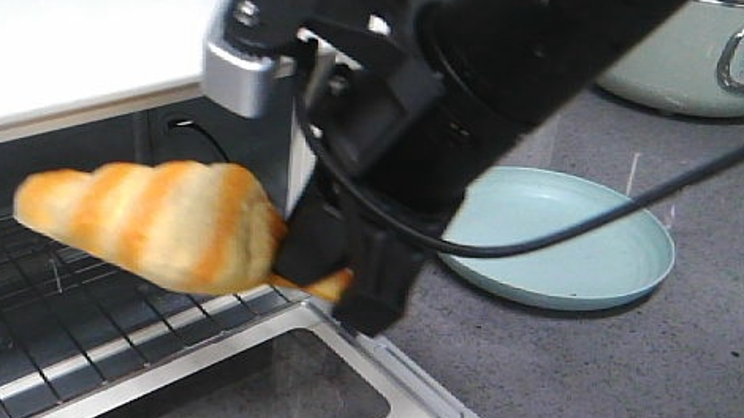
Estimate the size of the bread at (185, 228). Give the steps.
Physical span ≈ 11.2 cm
Edge pixels: (27, 228), (285, 228)
Span in pixels = 285 − 27 = 258 px
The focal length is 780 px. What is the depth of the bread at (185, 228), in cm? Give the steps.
Depth = focal length × physical span / span in pixels = 780 × 11.2 / 258 = 33.9 cm
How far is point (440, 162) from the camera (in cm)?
27.6
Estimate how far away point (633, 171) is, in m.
0.765
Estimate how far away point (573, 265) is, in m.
0.621
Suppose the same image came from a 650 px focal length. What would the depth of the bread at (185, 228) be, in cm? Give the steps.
Depth = focal length × physical span / span in pixels = 650 × 11.2 / 258 = 28.2 cm
